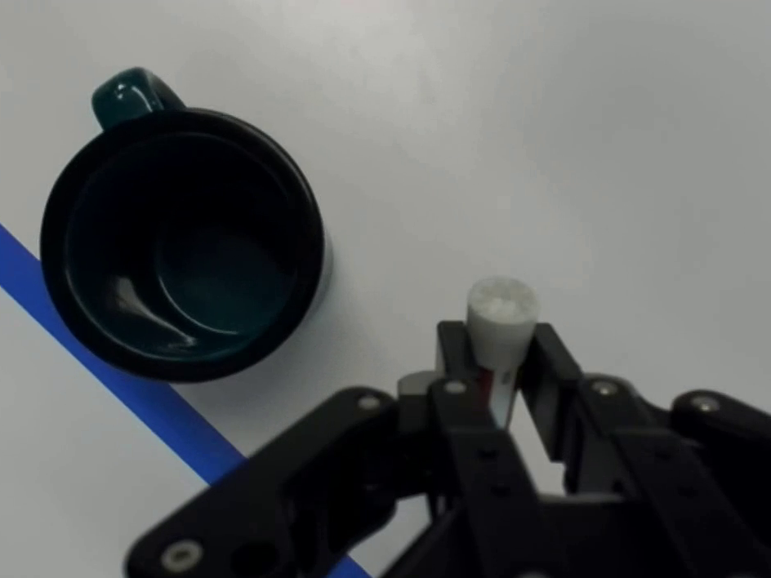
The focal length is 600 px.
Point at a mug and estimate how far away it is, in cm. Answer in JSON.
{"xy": [184, 246], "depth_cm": 30.3}
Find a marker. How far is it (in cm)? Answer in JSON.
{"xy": [502, 331], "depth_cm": 15.8}
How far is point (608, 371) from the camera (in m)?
0.315
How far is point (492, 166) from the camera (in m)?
0.312
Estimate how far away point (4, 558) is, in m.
0.320
